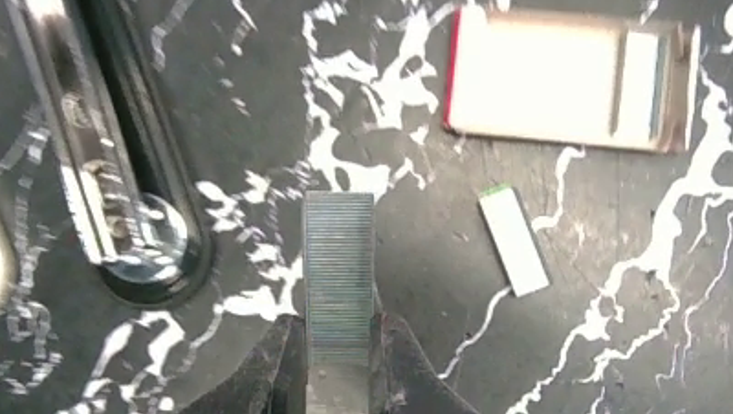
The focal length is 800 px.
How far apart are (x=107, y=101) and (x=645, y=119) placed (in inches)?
6.61

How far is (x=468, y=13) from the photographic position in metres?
0.251

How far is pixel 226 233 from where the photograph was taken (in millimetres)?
264

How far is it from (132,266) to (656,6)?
0.188 m

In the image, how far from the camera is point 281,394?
0.334ft

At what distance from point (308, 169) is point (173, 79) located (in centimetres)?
5.5

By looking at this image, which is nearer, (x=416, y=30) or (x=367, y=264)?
(x=367, y=264)

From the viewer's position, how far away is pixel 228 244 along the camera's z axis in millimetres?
264

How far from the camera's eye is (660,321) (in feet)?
0.823

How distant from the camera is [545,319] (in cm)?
25.4

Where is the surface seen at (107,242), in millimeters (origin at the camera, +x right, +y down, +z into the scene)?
(-76, 11, 235)

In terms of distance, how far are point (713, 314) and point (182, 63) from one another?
19.2 centimetres

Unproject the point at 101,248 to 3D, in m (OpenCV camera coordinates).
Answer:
(-0.078, 0.012, 0.234)

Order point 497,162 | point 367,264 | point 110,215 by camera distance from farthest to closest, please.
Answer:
point 497,162 > point 110,215 > point 367,264

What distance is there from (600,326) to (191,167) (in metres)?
0.143

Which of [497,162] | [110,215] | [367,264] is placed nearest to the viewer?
[367,264]

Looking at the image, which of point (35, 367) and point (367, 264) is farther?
point (35, 367)

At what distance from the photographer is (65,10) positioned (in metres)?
0.244

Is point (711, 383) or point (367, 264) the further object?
point (711, 383)

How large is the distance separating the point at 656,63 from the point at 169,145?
0.159m

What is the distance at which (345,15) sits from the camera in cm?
26.5

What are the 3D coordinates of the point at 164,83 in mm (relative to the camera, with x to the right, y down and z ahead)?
(-68, -41, 268)

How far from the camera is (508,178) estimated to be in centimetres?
25.7
